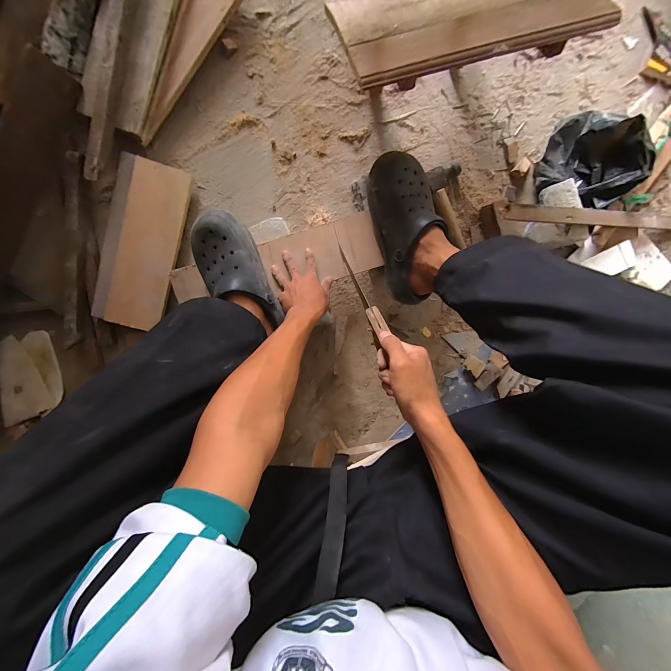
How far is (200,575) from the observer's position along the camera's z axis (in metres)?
0.170

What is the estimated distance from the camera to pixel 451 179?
2.079 feet

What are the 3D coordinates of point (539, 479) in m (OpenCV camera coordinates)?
(0.211, 0.148, 0.294)

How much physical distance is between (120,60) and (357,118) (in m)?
0.464

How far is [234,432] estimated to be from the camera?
0.255m

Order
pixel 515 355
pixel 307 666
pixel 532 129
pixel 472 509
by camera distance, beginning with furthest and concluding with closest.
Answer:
pixel 532 129 → pixel 515 355 → pixel 472 509 → pixel 307 666

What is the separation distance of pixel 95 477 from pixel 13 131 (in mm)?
741

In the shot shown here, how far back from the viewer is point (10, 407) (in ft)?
2.213

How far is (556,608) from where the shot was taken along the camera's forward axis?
0.812 ft

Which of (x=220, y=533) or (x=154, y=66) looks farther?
(x=154, y=66)

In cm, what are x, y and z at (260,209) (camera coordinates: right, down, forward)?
(-17.0, -28.7, 64.5)

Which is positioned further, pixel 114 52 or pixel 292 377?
pixel 114 52

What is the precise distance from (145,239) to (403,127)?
1.986ft

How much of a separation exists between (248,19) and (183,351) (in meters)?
0.708

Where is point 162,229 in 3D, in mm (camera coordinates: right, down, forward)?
(-366, -223, 601)

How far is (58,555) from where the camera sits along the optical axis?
183 mm

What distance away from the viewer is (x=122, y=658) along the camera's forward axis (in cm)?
13.7

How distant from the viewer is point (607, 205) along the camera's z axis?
23.97 inches

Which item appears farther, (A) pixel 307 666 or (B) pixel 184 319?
(B) pixel 184 319

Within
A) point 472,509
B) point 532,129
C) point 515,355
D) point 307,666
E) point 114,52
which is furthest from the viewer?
point 532,129

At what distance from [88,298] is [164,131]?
0.410 meters

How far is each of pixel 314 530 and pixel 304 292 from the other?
34.6cm

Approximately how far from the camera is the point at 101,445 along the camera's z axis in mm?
234
